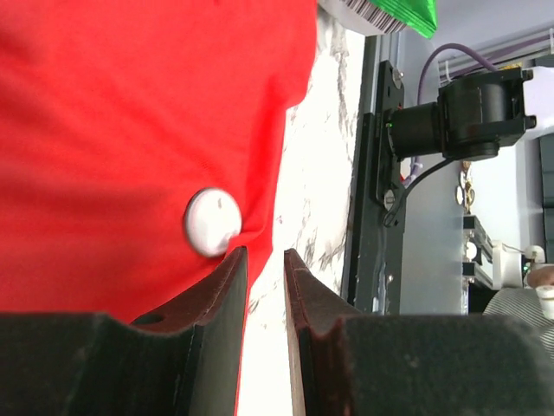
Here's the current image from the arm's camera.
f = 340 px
- Is it the spot at pixel (350, 146) or the spot at pixel (411, 289) that's farther from the camera?
- The spot at pixel (411, 289), by depth.
- Find which of the spot at pixel (417, 66) and the spot at pixel (282, 121) lies farther from the camera.
- It's the spot at pixel (417, 66).
- Is the distance from the camera to the spot at pixel (302, 204) greater than the distance to the spot at pixel (460, 210)? Reply YES or NO.
- NO.
